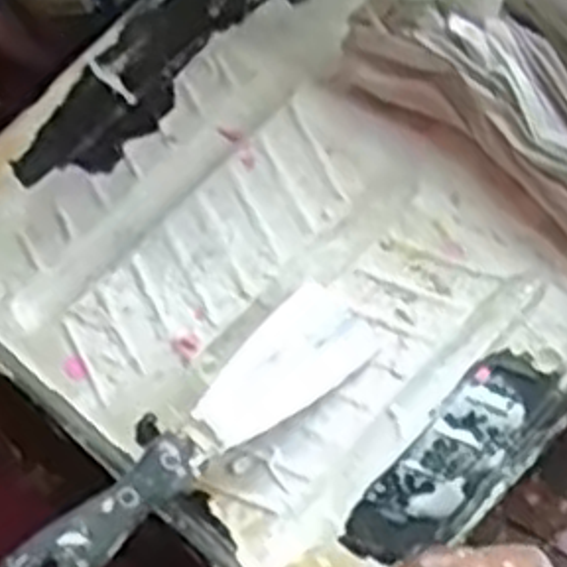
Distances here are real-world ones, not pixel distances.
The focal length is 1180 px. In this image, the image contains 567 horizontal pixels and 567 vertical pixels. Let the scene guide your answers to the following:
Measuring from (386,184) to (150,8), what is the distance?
0.479ft

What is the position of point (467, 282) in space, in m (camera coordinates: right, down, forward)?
(0.094, -0.001, 0.599)

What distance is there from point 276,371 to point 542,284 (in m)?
0.147

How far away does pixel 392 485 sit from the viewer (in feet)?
1.831

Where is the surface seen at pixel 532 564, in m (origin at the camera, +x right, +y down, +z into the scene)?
(0.093, 0.104, 0.425)

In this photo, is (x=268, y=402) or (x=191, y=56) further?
(x=191, y=56)

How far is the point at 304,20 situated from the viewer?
2.252 ft

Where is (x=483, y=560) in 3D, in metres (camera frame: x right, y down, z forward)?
(0.072, 0.100, 0.416)

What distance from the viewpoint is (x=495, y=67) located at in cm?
61.3

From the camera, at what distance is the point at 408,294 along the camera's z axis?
597mm

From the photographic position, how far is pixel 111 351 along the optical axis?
1.949ft

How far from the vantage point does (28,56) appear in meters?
0.661

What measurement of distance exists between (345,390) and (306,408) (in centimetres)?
2.1

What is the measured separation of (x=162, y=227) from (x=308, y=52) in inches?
5.29

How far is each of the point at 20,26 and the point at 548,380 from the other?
13.02 inches

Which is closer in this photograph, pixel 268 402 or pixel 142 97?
pixel 268 402

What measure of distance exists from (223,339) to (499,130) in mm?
179

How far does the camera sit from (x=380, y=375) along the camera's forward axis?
57.9 cm

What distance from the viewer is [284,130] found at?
64.0 centimetres

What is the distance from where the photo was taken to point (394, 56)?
64.0 cm
